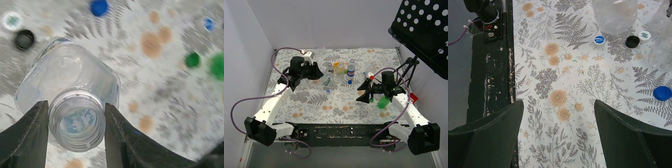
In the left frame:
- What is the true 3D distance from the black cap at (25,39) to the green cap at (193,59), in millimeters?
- 324 mm
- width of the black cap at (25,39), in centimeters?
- 2.7 cm
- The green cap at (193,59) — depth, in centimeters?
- 50.5 cm
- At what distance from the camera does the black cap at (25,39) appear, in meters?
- 0.379 m
